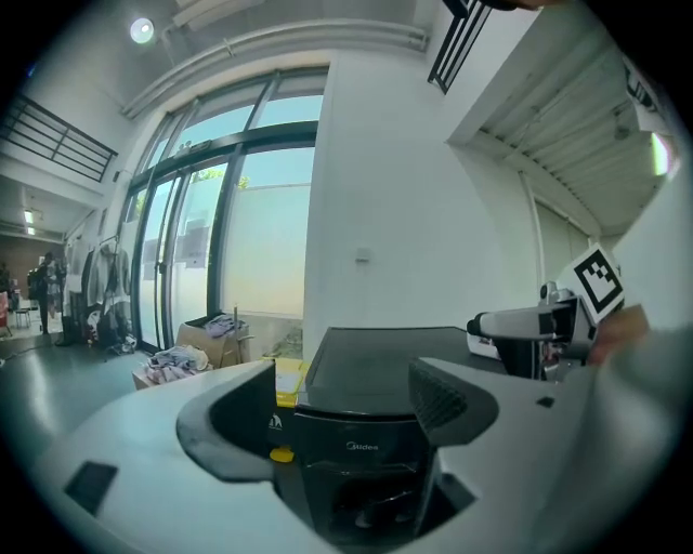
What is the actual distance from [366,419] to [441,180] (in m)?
1.483

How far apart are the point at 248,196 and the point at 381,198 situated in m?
1.222

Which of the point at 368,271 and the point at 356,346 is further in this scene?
the point at 368,271

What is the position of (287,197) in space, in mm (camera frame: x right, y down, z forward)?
(-499, -734, 1302)

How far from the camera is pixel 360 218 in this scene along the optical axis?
3.385 ft

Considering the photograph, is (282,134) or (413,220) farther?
(282,134)

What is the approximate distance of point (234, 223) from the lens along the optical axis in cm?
132.0

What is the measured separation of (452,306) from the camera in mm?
1033

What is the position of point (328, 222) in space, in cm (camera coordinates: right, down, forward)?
(-10.2, -38.2, 103.0)

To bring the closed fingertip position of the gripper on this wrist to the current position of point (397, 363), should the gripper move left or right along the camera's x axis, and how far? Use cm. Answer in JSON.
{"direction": "right", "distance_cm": 11.9}

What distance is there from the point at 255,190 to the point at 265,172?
21.7 centimetres

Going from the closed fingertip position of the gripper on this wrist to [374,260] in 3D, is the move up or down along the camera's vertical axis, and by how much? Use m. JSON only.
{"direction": "up", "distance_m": 0.184}

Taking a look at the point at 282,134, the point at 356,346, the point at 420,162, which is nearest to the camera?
the point at 356,346

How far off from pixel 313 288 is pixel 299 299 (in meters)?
0.338

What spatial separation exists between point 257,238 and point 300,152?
3.126 ft

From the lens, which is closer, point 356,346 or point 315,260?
point 356,346

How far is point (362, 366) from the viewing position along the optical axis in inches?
13.51

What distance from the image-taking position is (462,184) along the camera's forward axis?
1.040 m

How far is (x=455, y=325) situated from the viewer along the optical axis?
103.4 centimetres

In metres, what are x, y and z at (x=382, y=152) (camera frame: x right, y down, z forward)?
(0.294, -0.984, 1.038)

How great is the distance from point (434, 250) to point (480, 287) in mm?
491

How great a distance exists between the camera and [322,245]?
102.7cm

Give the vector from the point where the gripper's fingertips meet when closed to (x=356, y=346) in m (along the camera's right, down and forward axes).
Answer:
(0.030, 0.145, 0.358)

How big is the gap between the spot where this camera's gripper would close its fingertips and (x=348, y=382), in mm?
219

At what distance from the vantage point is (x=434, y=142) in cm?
104.1

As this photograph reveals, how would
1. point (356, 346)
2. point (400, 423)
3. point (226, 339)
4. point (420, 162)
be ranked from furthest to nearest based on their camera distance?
point (420, 162), point (226, 339), point (356, 346), point (400, 423)

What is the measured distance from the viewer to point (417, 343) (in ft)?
1.537
